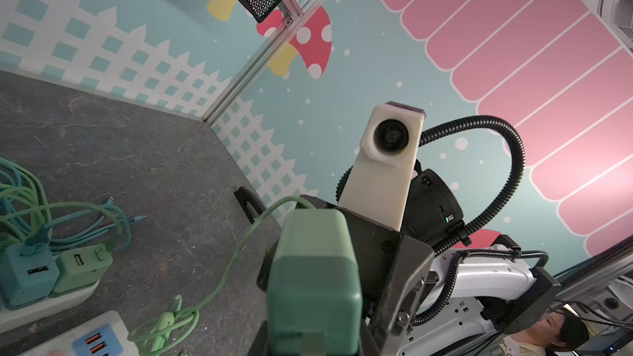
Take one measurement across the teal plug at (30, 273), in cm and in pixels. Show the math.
Physical size ≈ 5.3 cm
Endpoints: (21, 243), (38, 300)
Apparent size = √((38 − 21)² + (300 − 243)²) = 59 px
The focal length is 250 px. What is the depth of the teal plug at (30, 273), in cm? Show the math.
Distance from the camera = focal length × physical size / apparent size = 250 × 5.3 / 59 = 22.5 cm
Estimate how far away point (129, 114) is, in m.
0.545
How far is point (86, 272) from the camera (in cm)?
24.6
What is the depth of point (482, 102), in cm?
66.3
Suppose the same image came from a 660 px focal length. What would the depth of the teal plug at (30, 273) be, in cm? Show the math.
Distance from the camera = focal length × physical size / apparent size = 660 × 5.3 / 59 = 59.3 cm
